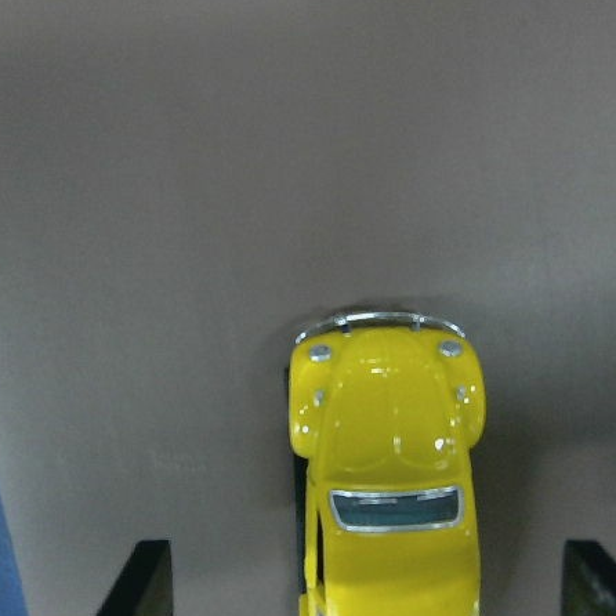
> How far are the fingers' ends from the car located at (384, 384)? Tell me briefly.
The Euclidean distance from the gripper fingertips to the car located at (384, 384) is 45 millimetres.
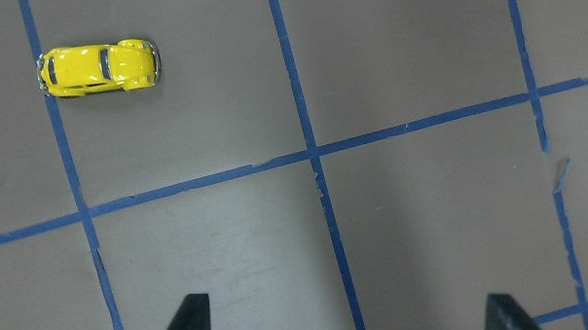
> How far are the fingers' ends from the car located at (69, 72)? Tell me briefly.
The Euclidean distance from the gripper fingertips to the car located at (69, 72) is 378 millimetres.
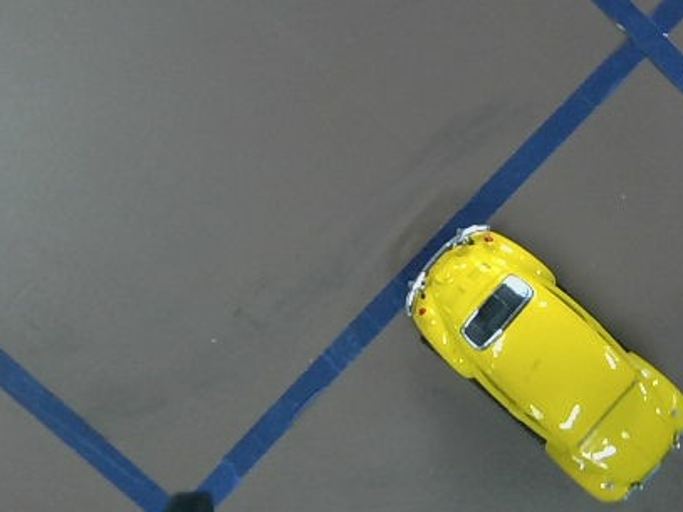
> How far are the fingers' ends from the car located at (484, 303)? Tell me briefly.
The Euclidean distance from the gripper fingertips to the car located at (484, 303) is 97 millimetres.
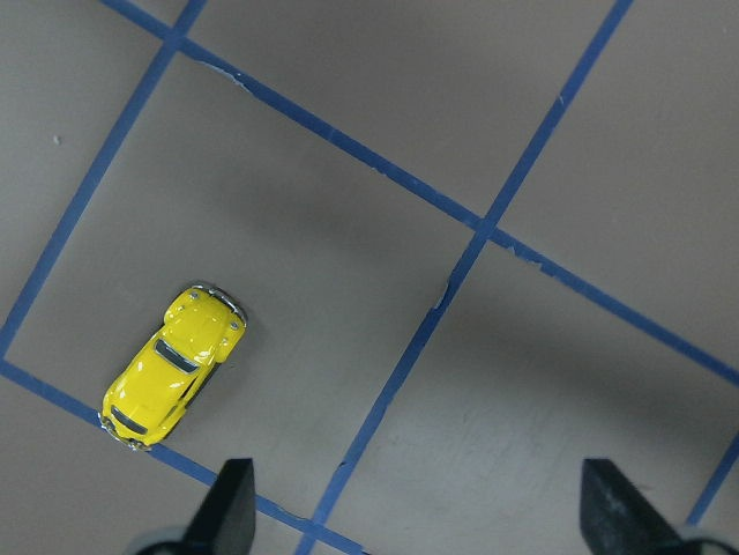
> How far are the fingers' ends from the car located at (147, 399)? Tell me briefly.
The Euclidean distance from the gripper fingertips to the car located at (147, 399) is 206 millimetres.
